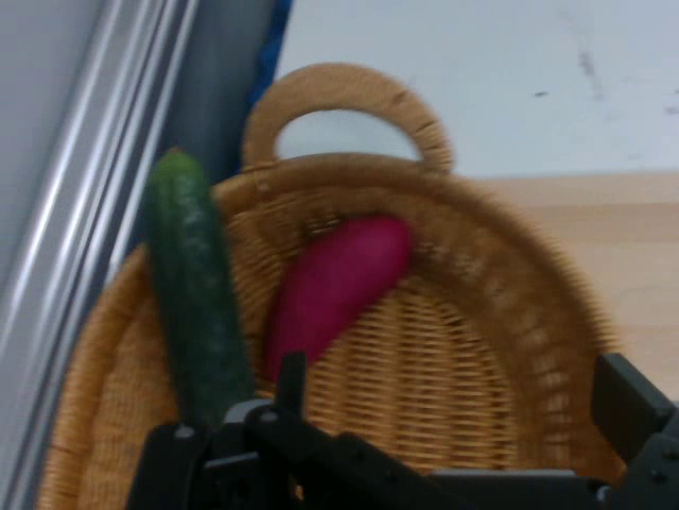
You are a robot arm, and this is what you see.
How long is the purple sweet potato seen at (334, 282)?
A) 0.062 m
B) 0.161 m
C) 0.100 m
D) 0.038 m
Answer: C
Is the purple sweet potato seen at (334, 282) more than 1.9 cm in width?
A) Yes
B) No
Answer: A
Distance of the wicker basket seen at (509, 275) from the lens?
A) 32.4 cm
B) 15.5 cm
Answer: A
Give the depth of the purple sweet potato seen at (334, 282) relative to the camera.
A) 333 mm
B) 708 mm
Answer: A
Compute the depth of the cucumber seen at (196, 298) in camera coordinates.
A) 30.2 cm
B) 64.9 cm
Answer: A
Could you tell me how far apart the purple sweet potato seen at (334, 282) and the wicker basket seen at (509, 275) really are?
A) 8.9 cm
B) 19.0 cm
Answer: A
